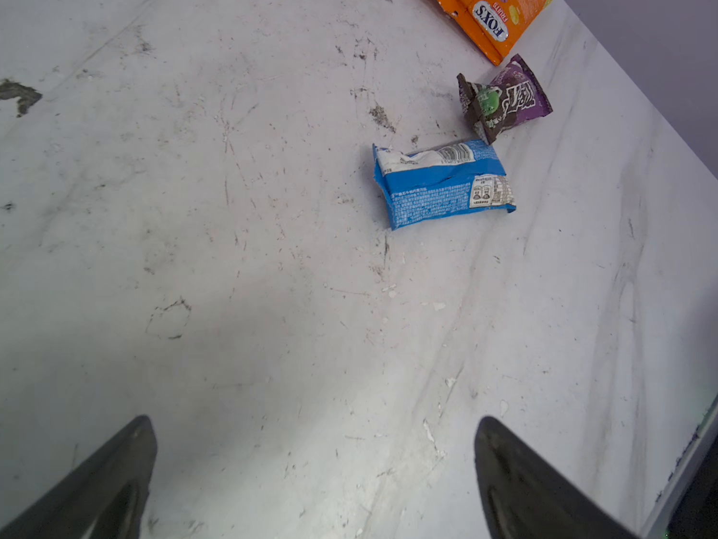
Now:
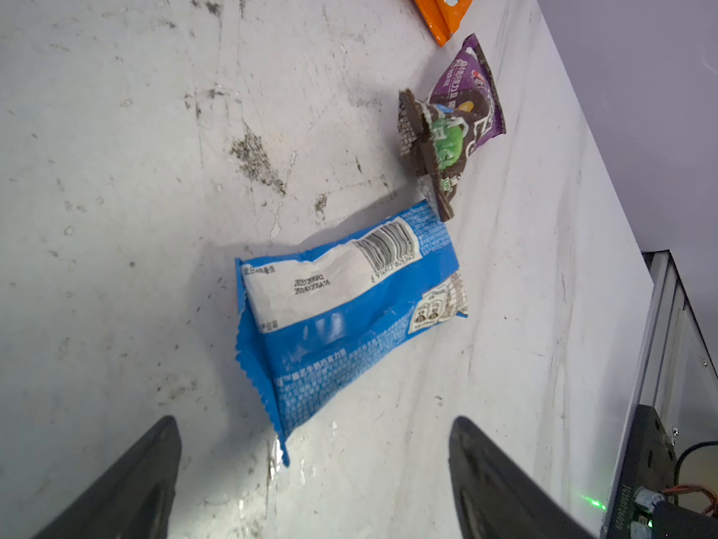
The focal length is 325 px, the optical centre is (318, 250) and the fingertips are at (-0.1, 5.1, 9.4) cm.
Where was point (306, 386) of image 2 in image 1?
[405, 200]
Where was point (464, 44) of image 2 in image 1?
[511, 60]
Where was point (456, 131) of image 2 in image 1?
[494, 94]
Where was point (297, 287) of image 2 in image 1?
[401, 161]
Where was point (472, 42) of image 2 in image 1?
[516, 58]
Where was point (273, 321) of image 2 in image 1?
[389, 169]
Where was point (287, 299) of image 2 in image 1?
[396, 164]
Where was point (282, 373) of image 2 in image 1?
[394, 191]
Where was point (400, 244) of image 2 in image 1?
[461, 153]
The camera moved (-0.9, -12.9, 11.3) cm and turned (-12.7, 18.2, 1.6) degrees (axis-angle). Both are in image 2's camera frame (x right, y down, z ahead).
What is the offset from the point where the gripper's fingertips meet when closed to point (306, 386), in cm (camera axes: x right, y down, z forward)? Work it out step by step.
In image 1: (405, 200)
Lens distortion: small
With the camera's turn undone = (405, 200) rotated by (12.7, -18.2, -1.6) degrees = (299, 124)
Parallax in y = 124 - 386 = -262 px
Pixels from centre = 124 - 250 = -126 px
Depth = (focal length * move down - pixels from centre * move ahead) / parallax = (325 * (-12.9) - (-126) * 11.3) / (-262) = (-4192.5 - (-1423.8)) / (-262) = -2768.7 / (-262) = 10.6 cm
Right of the camera: about -0.4 cm
Down from the camera: about 4.1 cm
Offset = (right, down, depth) - fingertips = (-0.4, 4.1, 10.6) - (-0.1, 5.1, 9.4) = (-0.3, -1.0, 1.2) cm
If I closed now, would that point be between the fingertips? no
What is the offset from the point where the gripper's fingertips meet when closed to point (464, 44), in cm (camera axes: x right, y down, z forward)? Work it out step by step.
In image 1: (511, 60)
Lens distortion: small, but non-square pixels can throw off triangulation
Depth: about 19.9 cm
Right of the camera: about 9.0 cm
Down from the camera: about -11.8 cm
Offset = (right, down, depth) - fingertips = (9.0, -11.8, 19.9) - (-0.1, 5.1, 9.4) = (9.1, -16.9, 10.5) cm
If I closed now, would that point be between the fingertips? no
